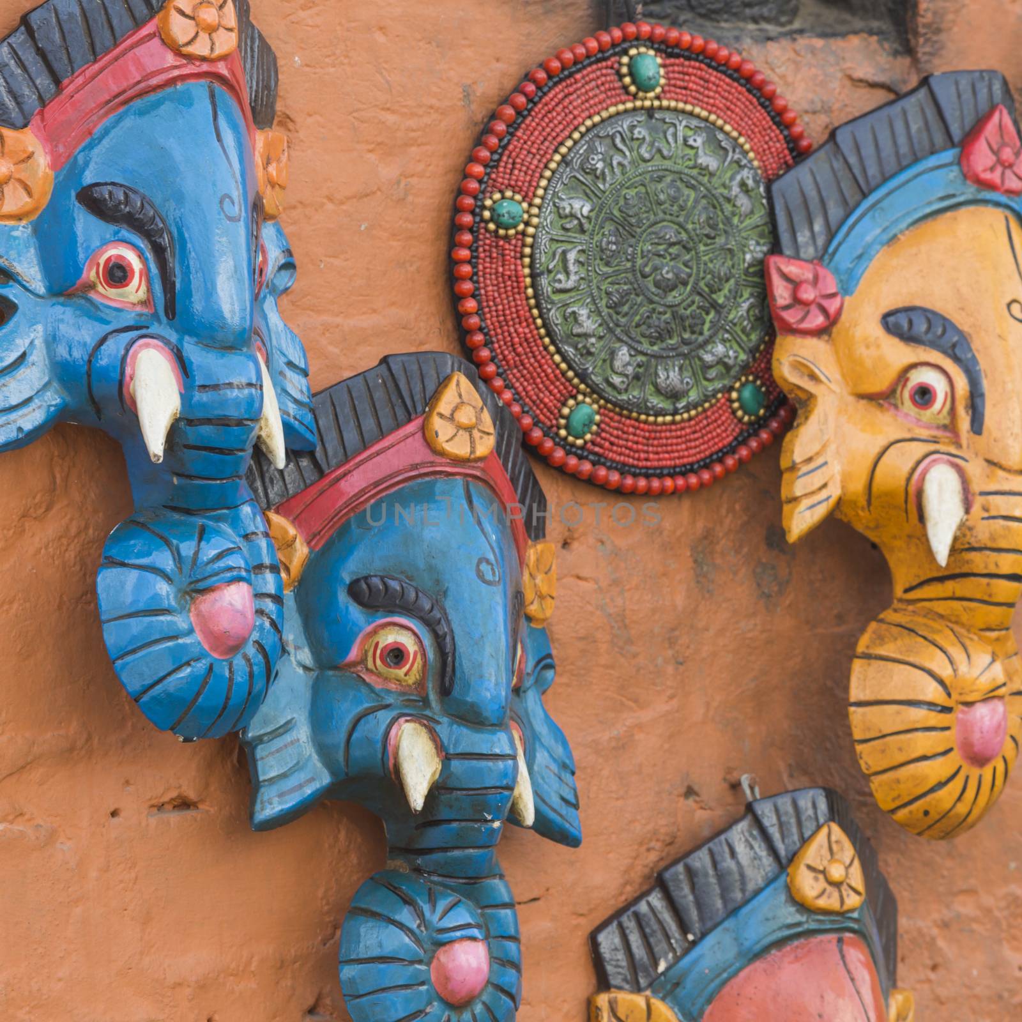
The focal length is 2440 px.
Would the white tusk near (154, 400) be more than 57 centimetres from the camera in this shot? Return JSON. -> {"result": true}
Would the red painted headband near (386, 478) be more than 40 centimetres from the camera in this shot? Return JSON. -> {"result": true}
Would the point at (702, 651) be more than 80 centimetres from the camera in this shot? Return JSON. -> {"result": true}
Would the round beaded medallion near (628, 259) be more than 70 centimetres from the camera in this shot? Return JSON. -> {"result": true}
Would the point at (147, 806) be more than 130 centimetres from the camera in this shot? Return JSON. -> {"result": false}
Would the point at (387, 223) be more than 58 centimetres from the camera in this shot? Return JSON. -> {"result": true}
